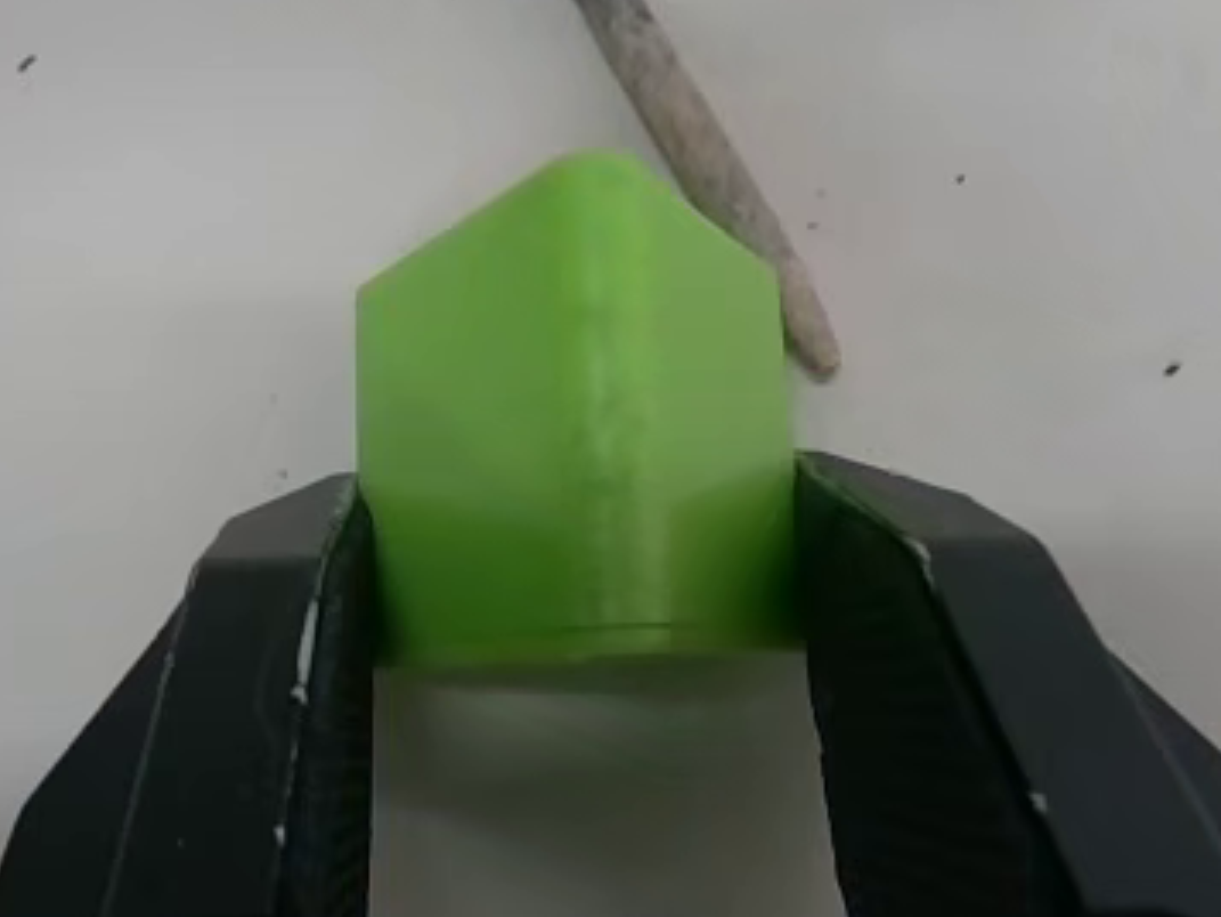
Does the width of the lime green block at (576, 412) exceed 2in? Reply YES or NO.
NO.

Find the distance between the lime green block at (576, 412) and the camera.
Around 8cm.

